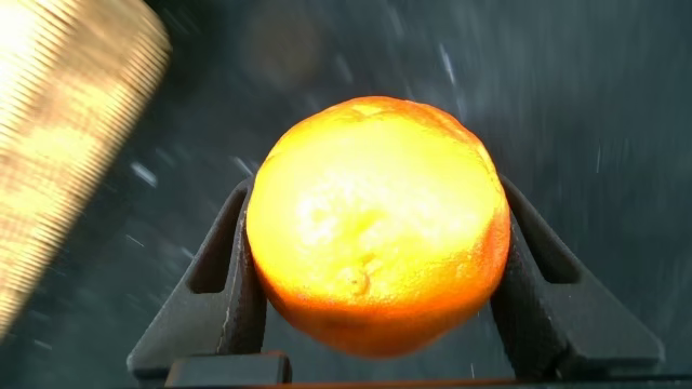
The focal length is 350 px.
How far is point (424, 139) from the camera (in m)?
0.083
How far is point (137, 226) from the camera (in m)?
0.193
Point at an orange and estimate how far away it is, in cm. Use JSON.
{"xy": [378, 209], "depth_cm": 7.4}
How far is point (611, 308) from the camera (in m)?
0.073
